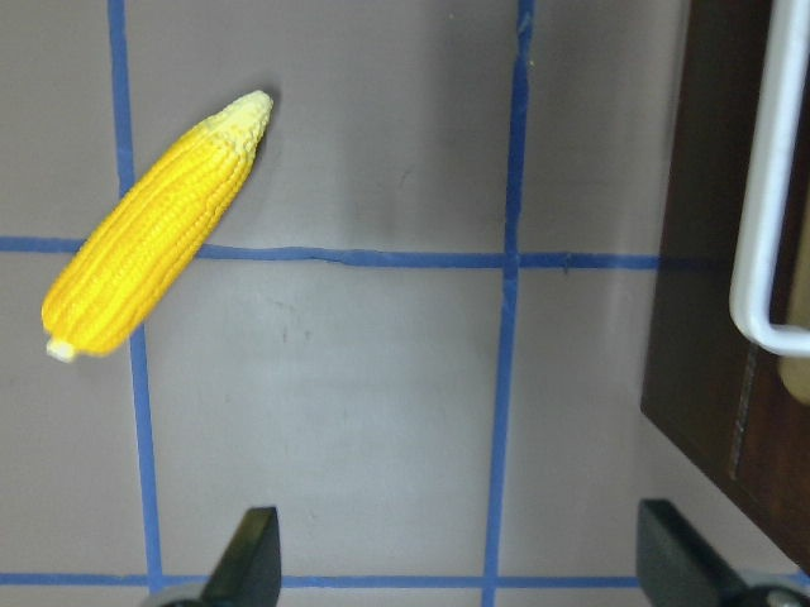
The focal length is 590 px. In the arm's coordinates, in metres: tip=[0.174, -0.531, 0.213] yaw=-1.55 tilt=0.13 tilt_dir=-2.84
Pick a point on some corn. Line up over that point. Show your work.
Corn: pixel (130, 259)
Where the gripper would land: (415, 316)
Gap right in the image ≈ -0.158 m
Gap up in the image ≈ 0.046 m
Image right, in the arm's axes = (cos(yaw), sin(yaw)) = (cos(-1.55), sin(-1.55)) = (0.021, -1.000)
Image up, in the arm's axes = (-sin(yaw), cos(yaw)) = (1.000, 0.021)
Move = gap right * image right + gap up * image up = -0.158 * (0.021, -1.000) + 0.046 * (1.000, 0.021) = (0.043, 0.159) m
Target = tip + move = (0.174, -0.531) + (0.043, 0.159) = (0.217, -0.372) m
Length of the move = sqrt(0.043^2 + 0.159^2) = 0.165 m
Lined up already (within 0.02 m)? 0.165 >= 0.02, so no
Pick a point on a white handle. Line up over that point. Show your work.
White handle: pixel (786, 57)
Where the gripper would land: (415, 316)
Gap right in the image ≈ 0.145 m
Gap up in the image ≈ 0.135 m
Image right, in the arm's axes = (cos(yaw), sin(yaw)) = (cos(-1.55), sin(-1.55)) = (0.021, -1.000)
Image up, in the arm's axes = (-sin(yaw), cos(yaw)) = (1.000, 0.021)
Move = gap right * image right + gap up * image up = 0.145 * (0.021, -1.000) + 0.135 * (1.000, 0.021) = (0.138, -0.142) m
Target = tip + move = (0.174, -0.531) + (0.138, -0.142) = (0.312, -0.673) m
Length of the move = sqrt(0.138^2 + (-0.142)^2) = 0.198 m
Lined up already (within 0.02 m)? 0.198 >= 0.02, so no
